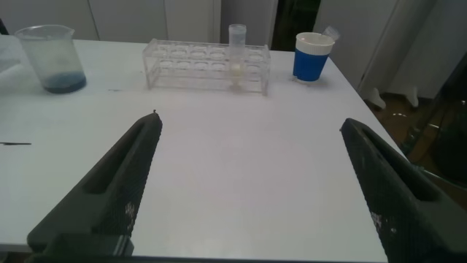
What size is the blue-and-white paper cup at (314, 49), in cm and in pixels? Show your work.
Real size ≈ 10.0 cm
Endpoints: (311, 80), (316, 33)
Apparent size = √((316 − 311)² + (80 − 33)²) = 47 px
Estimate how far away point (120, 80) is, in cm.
49.3
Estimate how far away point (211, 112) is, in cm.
41.9
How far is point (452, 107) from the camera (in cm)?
134.3
